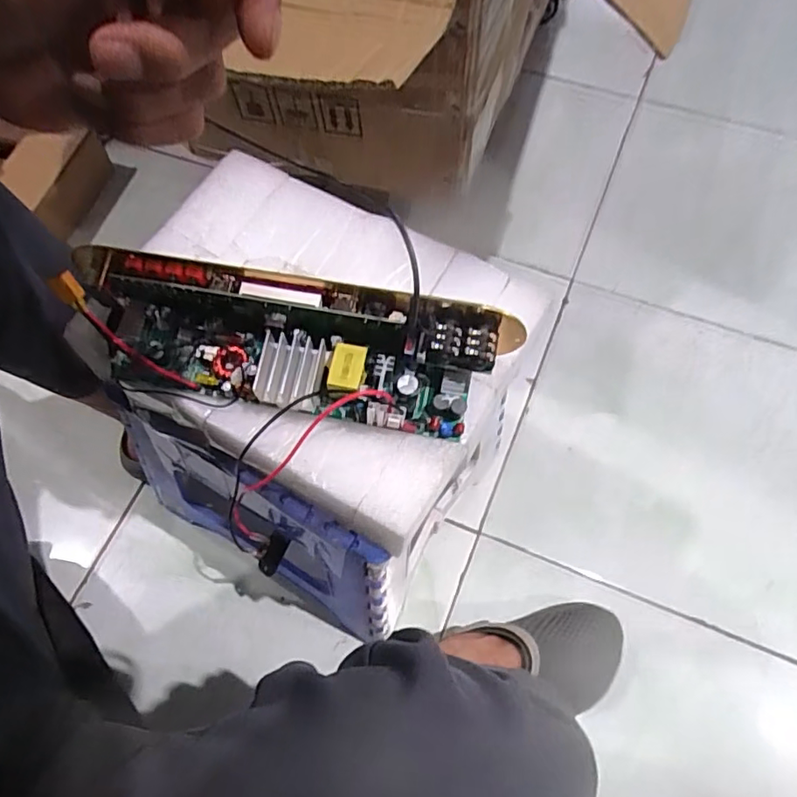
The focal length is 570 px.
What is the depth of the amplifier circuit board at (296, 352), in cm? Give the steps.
Opposite edges: (77, 267), (523, 344)
Physical size ≈ 28.8 cm
Apparent size = √((523 - 77)² + (344 - 267)²) = 453 px
Distance from the camera = focal length · physical size / apparent size = 570 · 28.8 / 453 = 36.2 cm
